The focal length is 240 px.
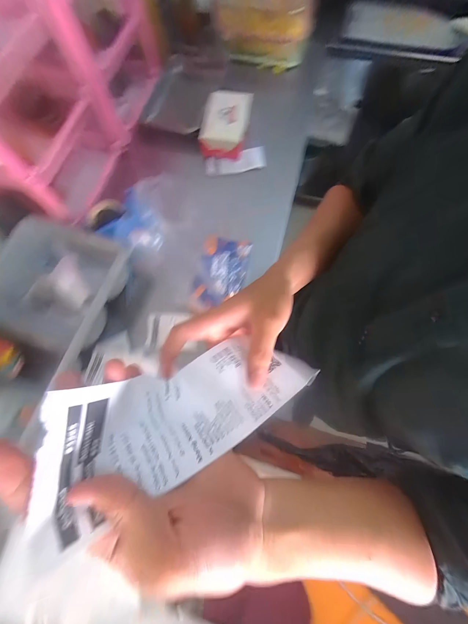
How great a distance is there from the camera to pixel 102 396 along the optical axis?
0.14m

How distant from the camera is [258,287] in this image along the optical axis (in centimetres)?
23.3

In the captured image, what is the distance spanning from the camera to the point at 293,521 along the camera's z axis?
0.17 m

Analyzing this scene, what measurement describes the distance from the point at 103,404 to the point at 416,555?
291 millimetres

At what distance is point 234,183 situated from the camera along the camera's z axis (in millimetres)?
716

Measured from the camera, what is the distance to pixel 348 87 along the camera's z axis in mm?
1160

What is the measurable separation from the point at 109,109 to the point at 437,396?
89.9 centimetres

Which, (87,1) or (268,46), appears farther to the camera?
(268,46)

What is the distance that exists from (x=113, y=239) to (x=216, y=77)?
68.9cm

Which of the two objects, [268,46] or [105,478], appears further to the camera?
[268,46]

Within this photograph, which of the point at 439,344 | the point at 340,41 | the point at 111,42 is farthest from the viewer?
the point at 340,41

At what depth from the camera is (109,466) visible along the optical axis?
0.457 feet

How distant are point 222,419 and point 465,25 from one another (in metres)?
1.49

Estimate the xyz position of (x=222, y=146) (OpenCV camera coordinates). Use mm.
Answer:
(-33, -465, 670)

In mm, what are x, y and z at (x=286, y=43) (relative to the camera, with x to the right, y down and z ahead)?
(161, -818, 728)

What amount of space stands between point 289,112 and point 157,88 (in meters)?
0.44

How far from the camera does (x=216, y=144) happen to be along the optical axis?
667 mm

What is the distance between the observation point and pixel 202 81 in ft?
2.57

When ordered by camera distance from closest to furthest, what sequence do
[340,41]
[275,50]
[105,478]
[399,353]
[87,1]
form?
[105,478]
[399,353]
[87,1]
[275,50]
[340,41]

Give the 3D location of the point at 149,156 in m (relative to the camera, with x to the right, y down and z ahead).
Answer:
(-0.248, -0.455, 0.700)

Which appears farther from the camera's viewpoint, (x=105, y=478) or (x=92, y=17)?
(x=92, y=17)

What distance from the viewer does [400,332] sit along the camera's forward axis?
0.671ft

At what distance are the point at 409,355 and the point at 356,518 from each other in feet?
0.47
